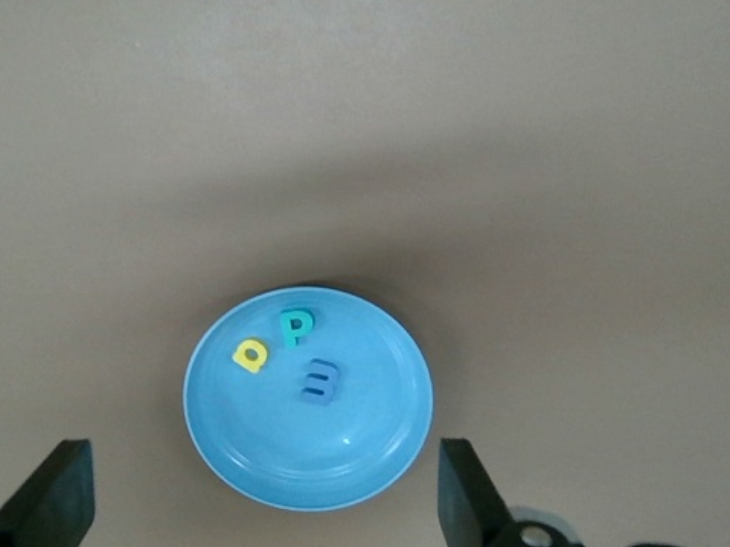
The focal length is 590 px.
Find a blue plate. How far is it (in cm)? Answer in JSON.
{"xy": [308, 386], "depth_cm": 47.9}
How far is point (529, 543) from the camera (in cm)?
10.3
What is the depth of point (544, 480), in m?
0.508
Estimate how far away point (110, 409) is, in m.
0.500
